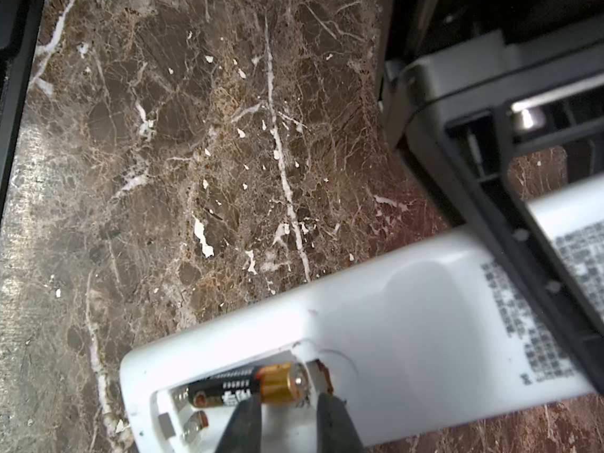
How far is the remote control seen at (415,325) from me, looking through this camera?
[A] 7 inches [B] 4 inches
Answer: [B]
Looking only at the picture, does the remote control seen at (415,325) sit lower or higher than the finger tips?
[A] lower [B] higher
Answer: [B]
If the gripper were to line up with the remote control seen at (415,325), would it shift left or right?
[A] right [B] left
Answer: [A]
